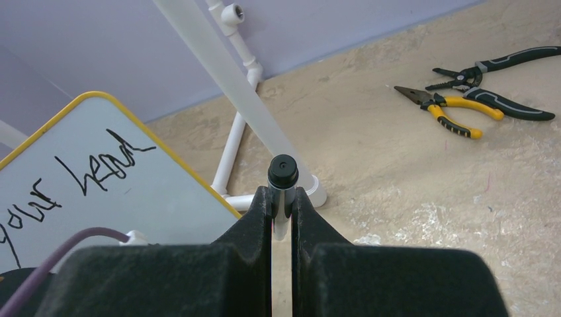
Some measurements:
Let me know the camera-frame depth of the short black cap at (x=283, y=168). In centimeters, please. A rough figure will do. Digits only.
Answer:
10
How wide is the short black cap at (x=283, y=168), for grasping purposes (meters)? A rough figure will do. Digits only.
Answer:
0.01
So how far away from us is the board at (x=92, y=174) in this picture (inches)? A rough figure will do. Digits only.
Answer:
13
